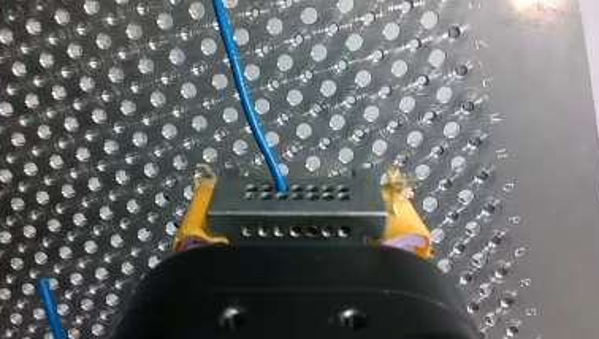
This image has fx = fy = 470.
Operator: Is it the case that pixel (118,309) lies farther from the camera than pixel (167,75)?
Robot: yes
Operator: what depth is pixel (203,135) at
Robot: 11.3 in or so.
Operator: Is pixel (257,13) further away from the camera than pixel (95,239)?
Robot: no
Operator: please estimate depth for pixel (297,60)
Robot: Close to 10.5 in.
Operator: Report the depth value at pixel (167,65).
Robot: I'd say 10.9 in.
